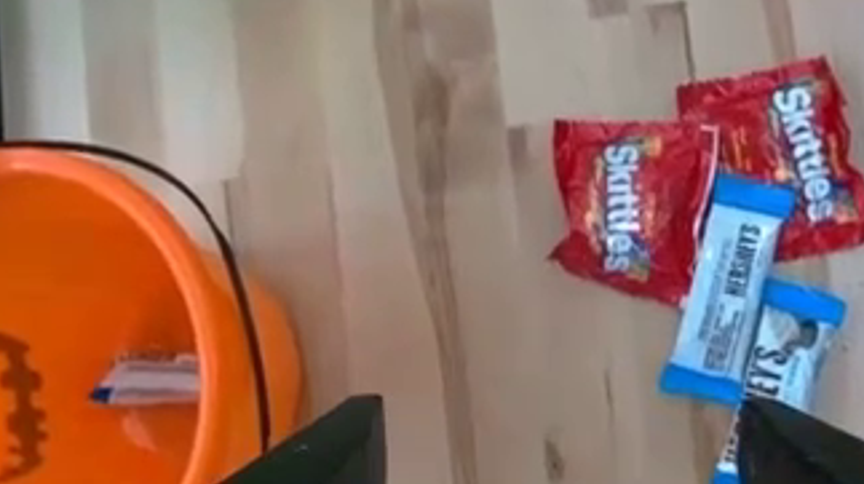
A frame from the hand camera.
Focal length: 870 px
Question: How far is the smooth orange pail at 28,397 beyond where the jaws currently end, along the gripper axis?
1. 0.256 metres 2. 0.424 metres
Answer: 1.

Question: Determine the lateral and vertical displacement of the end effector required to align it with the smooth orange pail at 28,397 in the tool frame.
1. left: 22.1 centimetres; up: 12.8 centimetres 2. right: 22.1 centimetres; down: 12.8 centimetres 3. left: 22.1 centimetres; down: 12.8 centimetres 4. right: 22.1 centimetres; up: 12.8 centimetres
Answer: 3.

